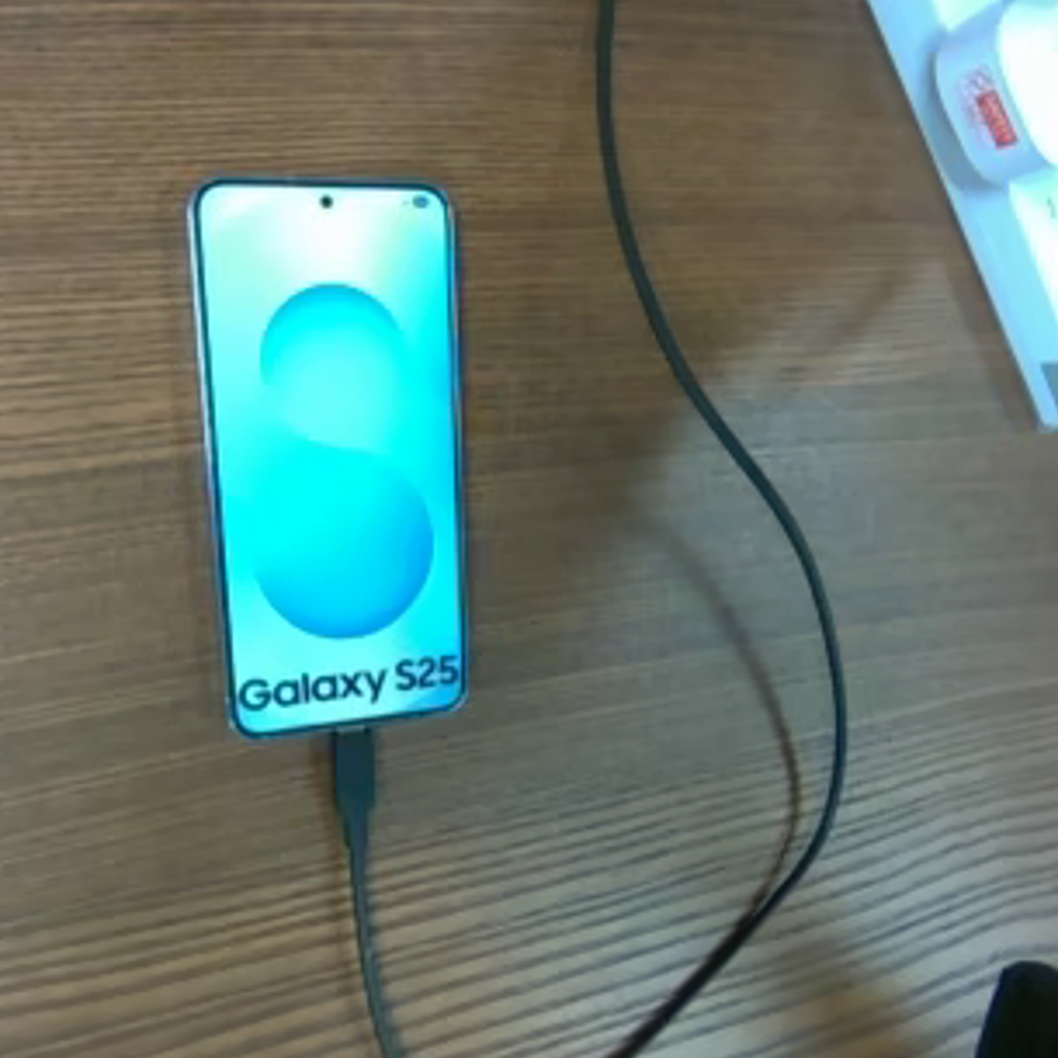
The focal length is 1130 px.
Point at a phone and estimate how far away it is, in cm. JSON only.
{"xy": [320, 254], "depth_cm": 29.3}
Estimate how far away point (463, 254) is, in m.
0.317
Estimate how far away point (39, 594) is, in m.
0.288
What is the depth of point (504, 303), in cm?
32.4
